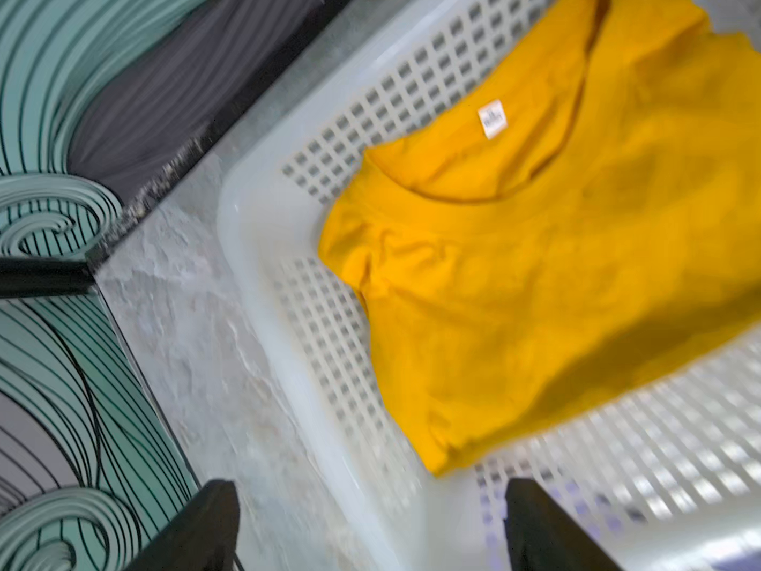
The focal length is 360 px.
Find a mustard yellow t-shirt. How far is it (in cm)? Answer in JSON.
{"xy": [553, 256], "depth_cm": 23.1}
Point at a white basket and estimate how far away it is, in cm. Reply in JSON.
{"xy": [739, 457], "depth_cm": 15.9}
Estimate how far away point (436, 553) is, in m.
0.204
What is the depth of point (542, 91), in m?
0.219
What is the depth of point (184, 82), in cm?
30.8
